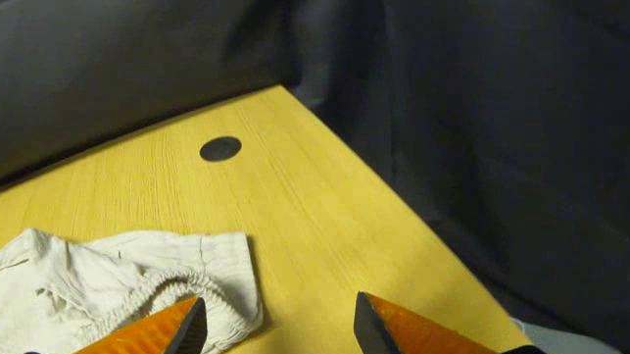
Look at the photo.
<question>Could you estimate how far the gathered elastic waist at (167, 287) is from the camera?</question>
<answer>The gathered elastic waist at (167, 287) sits about 19.2 cm away.</answer>
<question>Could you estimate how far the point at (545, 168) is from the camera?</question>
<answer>The point at (545, 168) sits about 40.6 cm away.</answer>
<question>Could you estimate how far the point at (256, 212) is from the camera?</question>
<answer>The point at (256, 212) sits about 30.7 cm away.</answer>
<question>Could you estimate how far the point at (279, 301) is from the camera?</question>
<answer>The point at (279, 301) sits about 23.0 cm away.</answer>
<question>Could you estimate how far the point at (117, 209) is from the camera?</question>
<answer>The point at (117, 209) sits about 30.6 cm away.</answer>
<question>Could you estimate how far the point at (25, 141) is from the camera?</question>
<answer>The point at (25, 141) sits about 30.1 cm away.</answer>
